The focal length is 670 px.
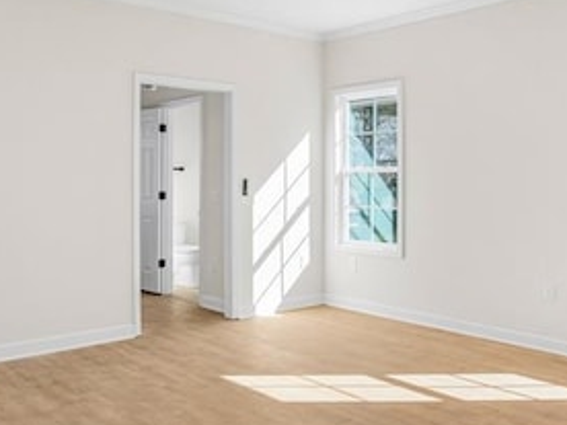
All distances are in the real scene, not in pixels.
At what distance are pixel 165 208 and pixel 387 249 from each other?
2732mm

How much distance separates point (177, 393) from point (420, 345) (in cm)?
211

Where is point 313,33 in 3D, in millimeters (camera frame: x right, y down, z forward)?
(298, -1822, 6802)

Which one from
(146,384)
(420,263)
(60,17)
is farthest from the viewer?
(420,263)

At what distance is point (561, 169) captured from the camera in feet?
16.7

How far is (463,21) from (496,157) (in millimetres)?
1203

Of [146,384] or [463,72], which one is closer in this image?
[146,384]

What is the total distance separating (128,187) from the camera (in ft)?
17.8

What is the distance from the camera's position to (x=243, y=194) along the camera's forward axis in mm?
6331

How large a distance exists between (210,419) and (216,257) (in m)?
3.23

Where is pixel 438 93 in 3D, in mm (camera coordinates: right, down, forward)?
(1360, -1051, 5913)

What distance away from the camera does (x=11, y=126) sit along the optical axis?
189 inches

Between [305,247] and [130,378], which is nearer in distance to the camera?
[130,378]

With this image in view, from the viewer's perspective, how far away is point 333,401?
3.98m

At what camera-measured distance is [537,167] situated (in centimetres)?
524

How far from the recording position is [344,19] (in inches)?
246

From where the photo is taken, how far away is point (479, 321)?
5.64 meters

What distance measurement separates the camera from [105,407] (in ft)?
12.5

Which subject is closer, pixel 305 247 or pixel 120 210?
pixel 120 210

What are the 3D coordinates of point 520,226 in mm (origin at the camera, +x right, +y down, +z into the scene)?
(1875, 111, 5358)

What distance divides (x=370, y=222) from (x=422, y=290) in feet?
3.06

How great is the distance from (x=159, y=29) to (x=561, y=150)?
3366 mm

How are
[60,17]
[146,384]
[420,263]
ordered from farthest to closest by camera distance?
[420,263], [60,17], [146,384]
